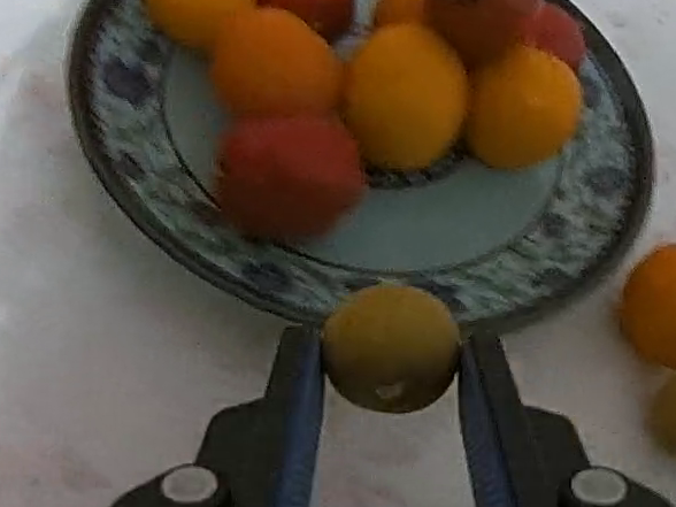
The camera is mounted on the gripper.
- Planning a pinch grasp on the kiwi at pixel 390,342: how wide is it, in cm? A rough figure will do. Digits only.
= 2
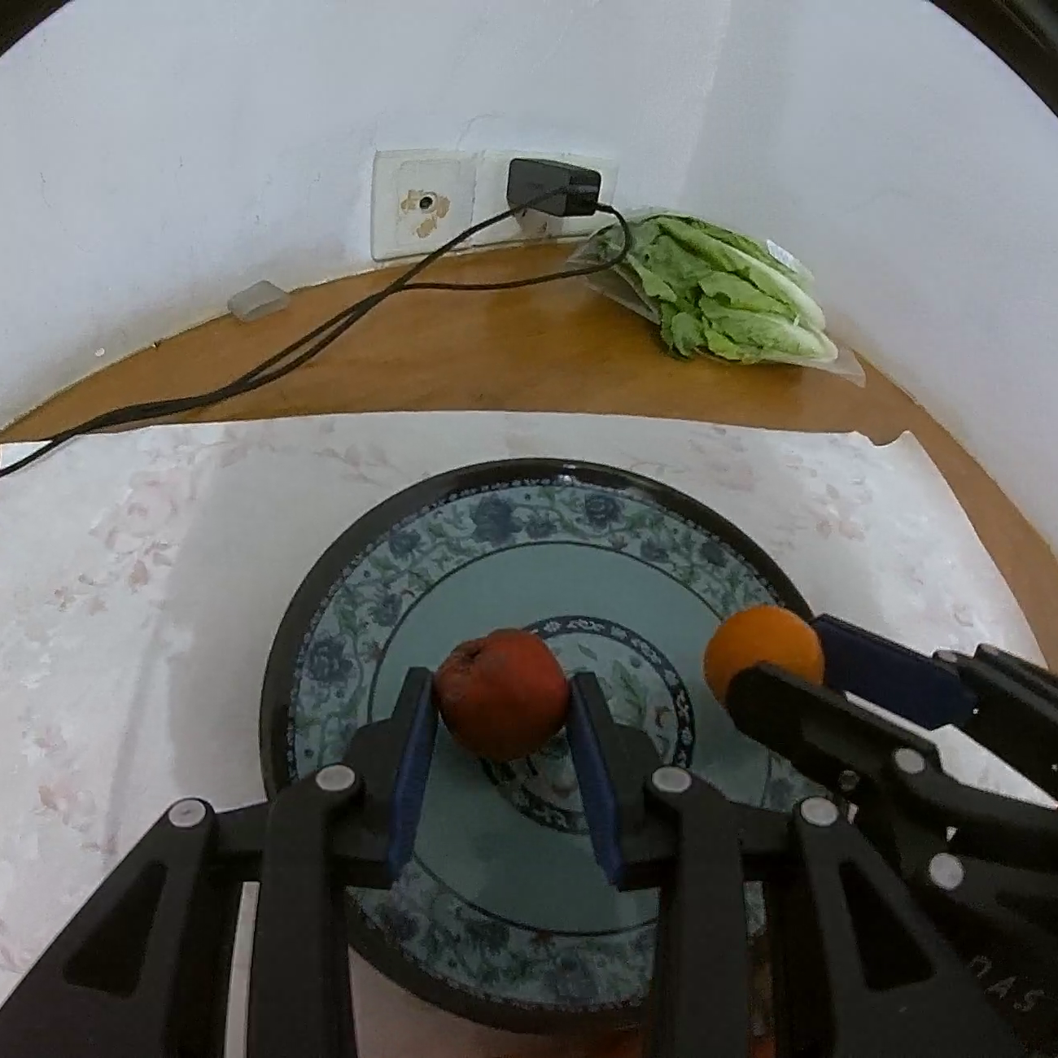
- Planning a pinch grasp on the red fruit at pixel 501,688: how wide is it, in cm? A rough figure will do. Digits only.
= 3
